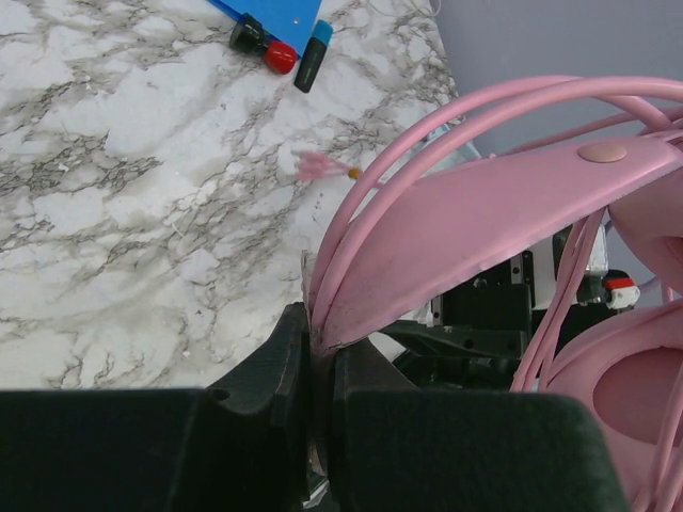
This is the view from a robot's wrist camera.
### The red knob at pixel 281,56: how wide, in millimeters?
about 35 mm

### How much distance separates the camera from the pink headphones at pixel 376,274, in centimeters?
about 11.0 cm

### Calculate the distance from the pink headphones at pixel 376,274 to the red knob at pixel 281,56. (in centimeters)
about 48.6 cm

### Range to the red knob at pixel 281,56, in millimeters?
about 514 mm

